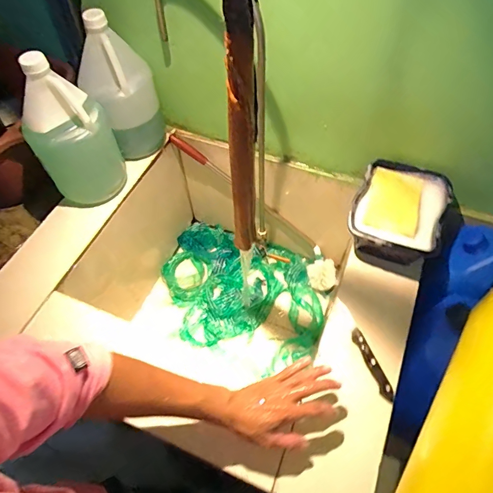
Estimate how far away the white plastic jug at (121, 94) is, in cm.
80.1
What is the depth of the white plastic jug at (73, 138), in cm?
74.2
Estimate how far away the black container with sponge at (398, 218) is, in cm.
73.3
